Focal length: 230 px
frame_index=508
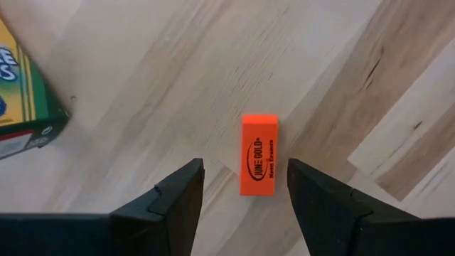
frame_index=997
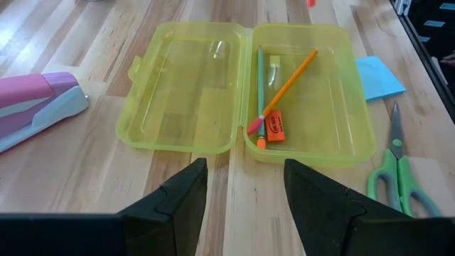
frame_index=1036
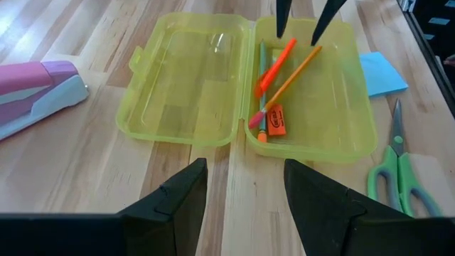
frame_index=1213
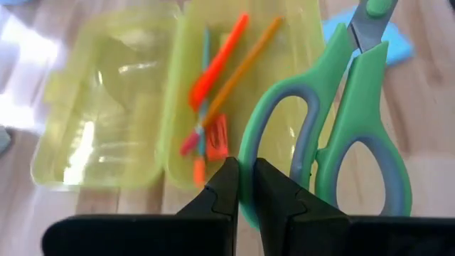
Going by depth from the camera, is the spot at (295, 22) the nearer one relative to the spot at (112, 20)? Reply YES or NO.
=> YES
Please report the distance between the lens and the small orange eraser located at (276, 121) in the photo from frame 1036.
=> 28.1 cm
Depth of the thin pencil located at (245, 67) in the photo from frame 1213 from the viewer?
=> 24.6 cm
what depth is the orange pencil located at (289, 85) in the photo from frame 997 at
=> 31.6 cm
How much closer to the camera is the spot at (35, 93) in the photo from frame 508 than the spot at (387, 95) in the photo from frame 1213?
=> 10.2 cm
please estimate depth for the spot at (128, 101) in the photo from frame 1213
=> 25.9 cm
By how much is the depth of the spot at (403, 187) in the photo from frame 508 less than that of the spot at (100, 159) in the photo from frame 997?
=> 11.9 cm
